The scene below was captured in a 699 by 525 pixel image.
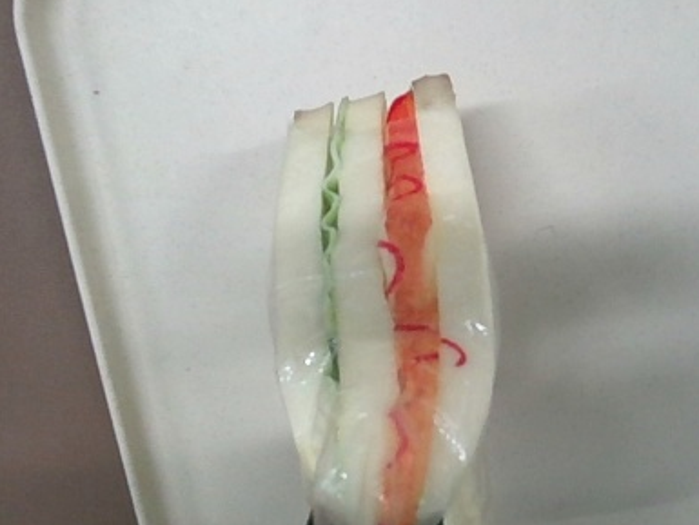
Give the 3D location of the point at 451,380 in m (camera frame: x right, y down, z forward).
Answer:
(0.022, 0.025, 0.147)

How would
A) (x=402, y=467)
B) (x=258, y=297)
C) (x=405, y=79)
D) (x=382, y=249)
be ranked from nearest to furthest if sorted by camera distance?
(x=402, y=467) < (x=382, y=249) < (x=405, y=79) < (x=258, y=297)

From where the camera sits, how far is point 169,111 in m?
0.248

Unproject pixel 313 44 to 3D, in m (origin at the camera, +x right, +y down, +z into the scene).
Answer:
(-0.011, -0.072, 0.239)

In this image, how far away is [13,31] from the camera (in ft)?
0.826

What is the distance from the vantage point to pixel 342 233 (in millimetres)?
173

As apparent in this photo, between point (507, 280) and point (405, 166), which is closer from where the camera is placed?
point (405, 166)

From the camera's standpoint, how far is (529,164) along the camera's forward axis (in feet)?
0.775

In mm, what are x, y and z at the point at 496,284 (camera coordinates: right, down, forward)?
(52, 8, 245)

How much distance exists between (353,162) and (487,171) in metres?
0.067

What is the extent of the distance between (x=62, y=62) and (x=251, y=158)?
6.8 cm

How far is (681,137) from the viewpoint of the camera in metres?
0.228

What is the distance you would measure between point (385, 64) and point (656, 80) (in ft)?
0.297

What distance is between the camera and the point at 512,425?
0.253m

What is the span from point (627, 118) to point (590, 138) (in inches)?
0.54

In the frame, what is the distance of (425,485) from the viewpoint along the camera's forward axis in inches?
5.32

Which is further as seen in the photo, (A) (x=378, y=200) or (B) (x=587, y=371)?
(B) (x=587, y=371)

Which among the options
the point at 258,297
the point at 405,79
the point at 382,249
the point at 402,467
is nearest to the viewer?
the point at 402,467

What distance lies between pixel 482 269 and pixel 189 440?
155mm

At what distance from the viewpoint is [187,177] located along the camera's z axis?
252 millimetres

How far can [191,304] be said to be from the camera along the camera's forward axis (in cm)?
26.0

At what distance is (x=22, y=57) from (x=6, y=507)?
6.64 inches

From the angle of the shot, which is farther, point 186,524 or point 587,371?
point 186,524
